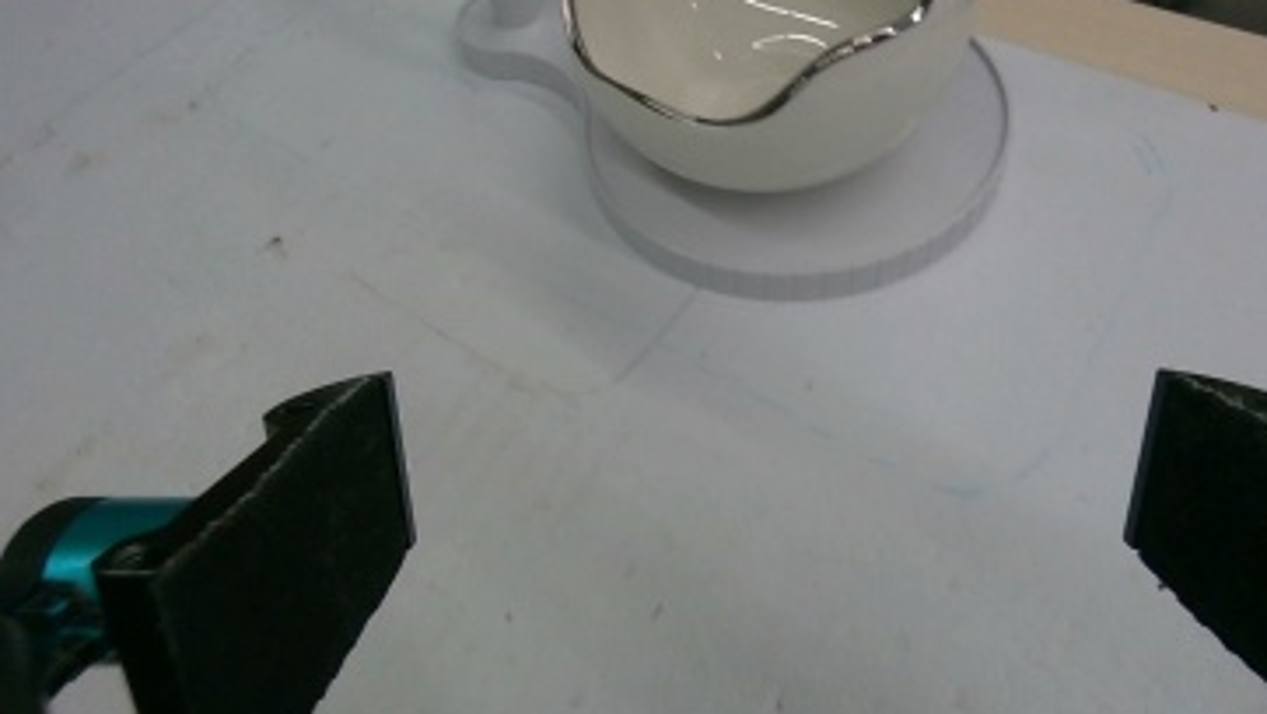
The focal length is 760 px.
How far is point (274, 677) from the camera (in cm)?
6.6
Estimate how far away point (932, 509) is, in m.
0.231
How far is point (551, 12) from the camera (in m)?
0.351
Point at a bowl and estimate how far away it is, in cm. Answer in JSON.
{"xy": [757, 57], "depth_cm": 30.7}
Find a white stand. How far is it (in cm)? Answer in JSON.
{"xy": [922, 197], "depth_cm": 27.4}
